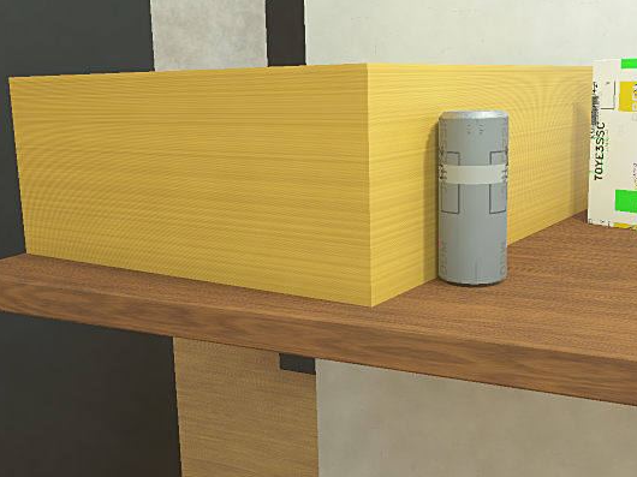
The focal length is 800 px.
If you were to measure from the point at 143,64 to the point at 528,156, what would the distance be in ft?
2.773

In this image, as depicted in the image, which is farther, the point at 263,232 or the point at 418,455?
the point at 418,455

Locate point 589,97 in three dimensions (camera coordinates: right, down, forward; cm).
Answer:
(32.0, -16.6, 93.9)

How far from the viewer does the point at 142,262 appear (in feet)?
2.309

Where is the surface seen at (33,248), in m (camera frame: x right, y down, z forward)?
(-0.279, 0.009, 0.793)

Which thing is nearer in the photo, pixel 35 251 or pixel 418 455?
pixel 35 251

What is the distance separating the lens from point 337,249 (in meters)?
0.580

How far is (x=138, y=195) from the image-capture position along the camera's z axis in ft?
2.269

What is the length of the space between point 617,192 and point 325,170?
40.6cm

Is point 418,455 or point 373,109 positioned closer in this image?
point 373,109

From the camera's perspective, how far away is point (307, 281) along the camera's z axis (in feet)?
1.971

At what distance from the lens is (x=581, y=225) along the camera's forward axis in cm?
86.2

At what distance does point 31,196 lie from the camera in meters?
0.779

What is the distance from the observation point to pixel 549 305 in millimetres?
560

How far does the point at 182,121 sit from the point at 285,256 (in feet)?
0.465

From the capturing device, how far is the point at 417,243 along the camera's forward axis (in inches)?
24.38

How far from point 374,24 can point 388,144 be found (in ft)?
2.285
